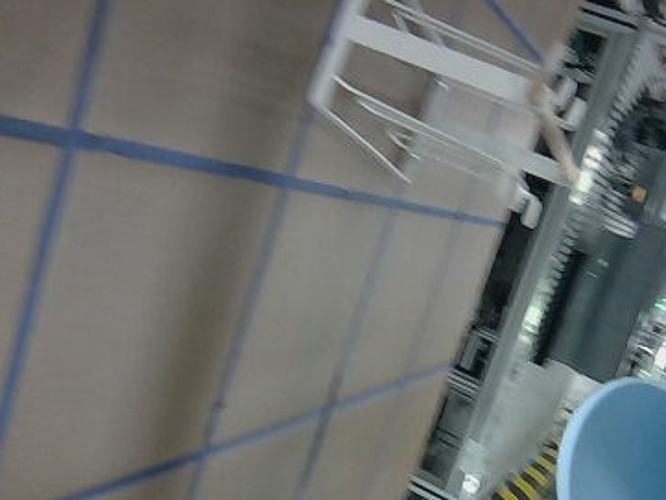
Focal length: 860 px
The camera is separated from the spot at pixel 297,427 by 81.3 cm.
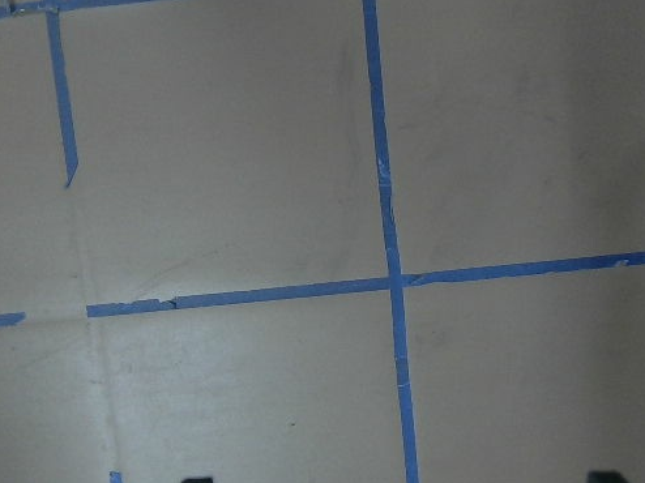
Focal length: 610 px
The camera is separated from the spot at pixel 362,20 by 47.0 cm.
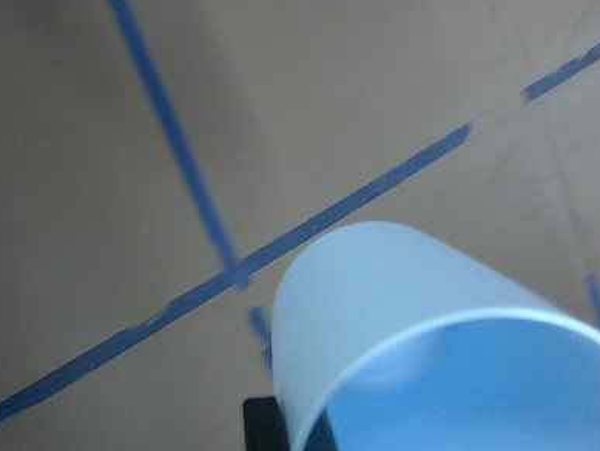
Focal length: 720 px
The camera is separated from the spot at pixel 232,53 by 38.7 cm.
